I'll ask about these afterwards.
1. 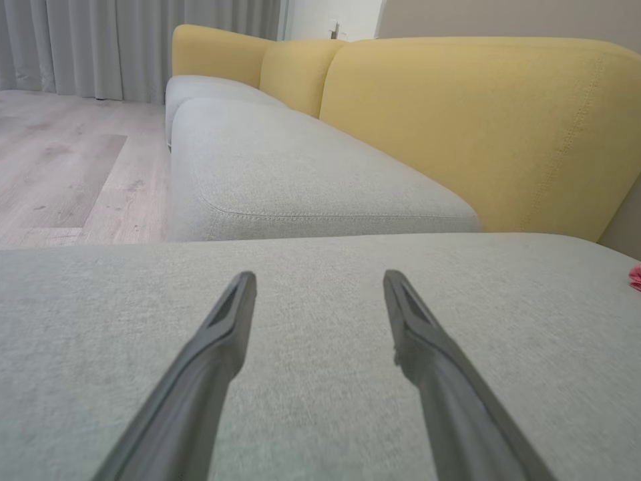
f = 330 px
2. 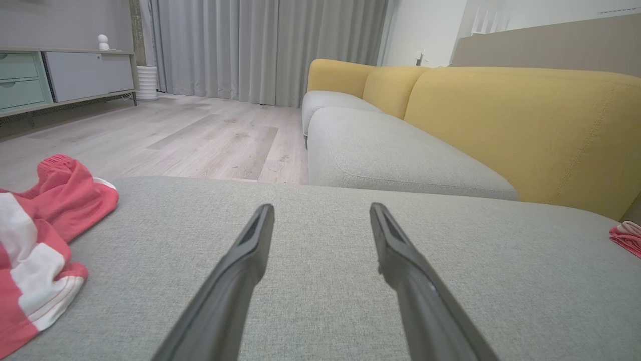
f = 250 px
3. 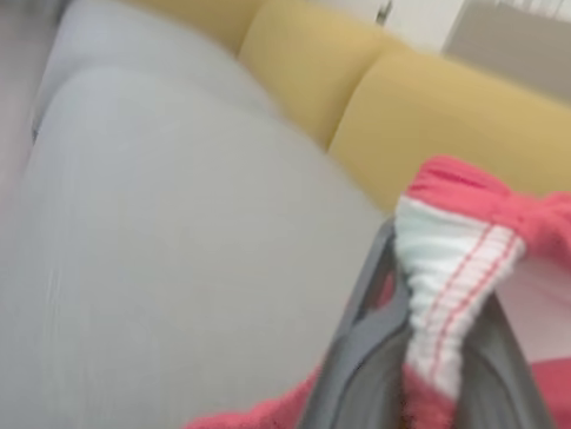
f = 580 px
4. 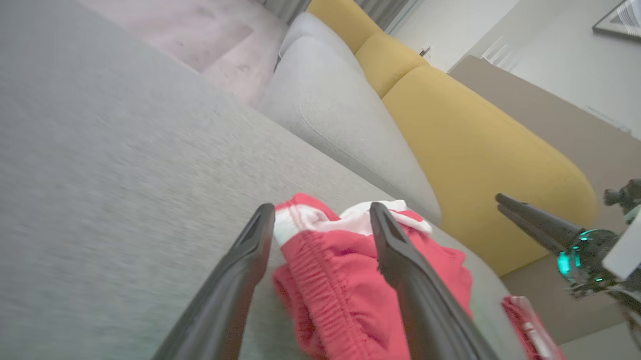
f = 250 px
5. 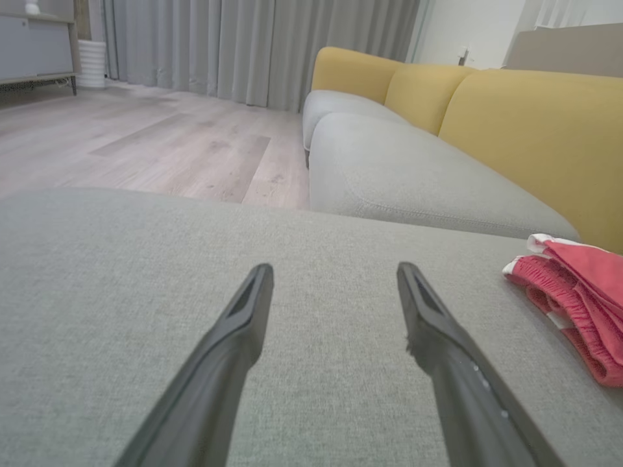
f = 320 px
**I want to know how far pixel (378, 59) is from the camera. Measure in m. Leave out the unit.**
2.600

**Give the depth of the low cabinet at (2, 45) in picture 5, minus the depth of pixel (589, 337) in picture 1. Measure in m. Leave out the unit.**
1.511

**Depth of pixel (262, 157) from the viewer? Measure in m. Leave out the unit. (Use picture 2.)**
1.561

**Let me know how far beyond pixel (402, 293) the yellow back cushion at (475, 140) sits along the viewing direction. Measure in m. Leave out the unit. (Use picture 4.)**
0.758

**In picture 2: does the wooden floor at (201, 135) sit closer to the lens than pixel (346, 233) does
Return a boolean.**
False

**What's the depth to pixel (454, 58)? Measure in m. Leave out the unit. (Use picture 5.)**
2.211

